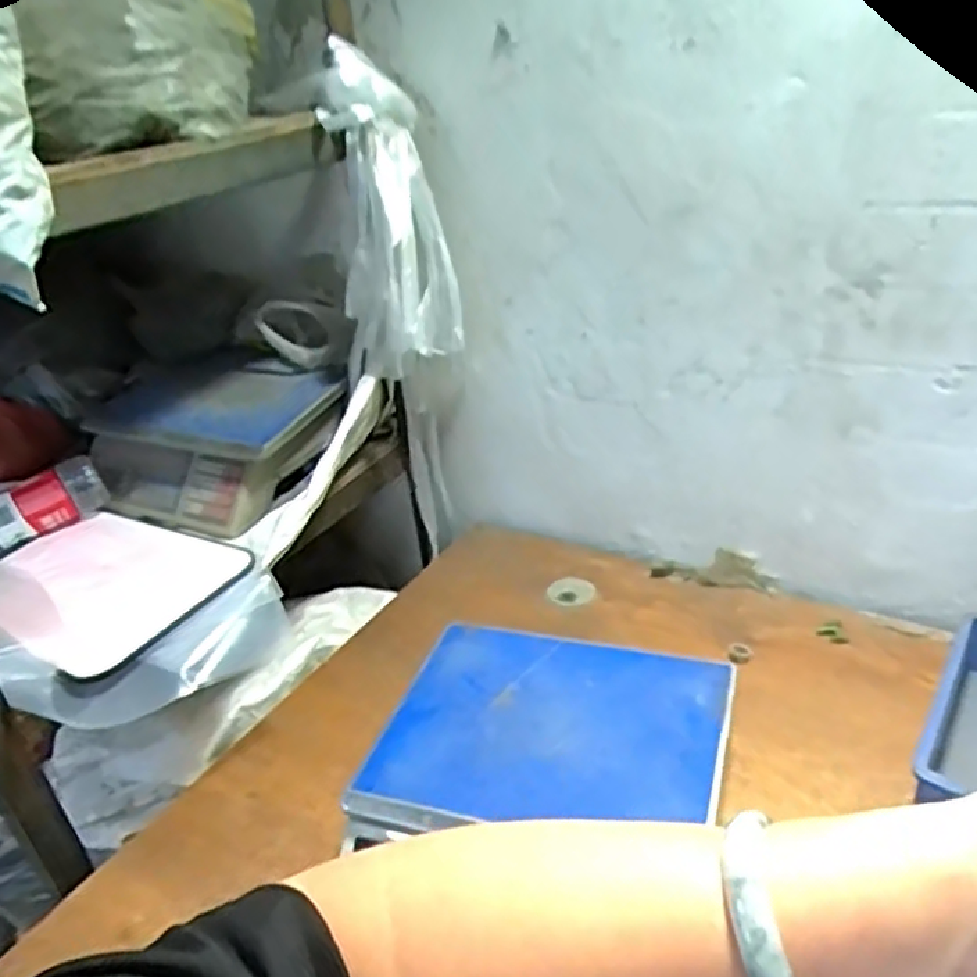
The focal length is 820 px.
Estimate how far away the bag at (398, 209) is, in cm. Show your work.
Opposite edges: (350, 43), (397, 381)
Physical span ~ 39.7 cm
Span in pixels = sqrt((397 - 350)**2 + (381 - 43)**2) = 341 px
Depth = focal length * physical span / span in pixels = 820 * 39.7 / 341 = 95.5 cm
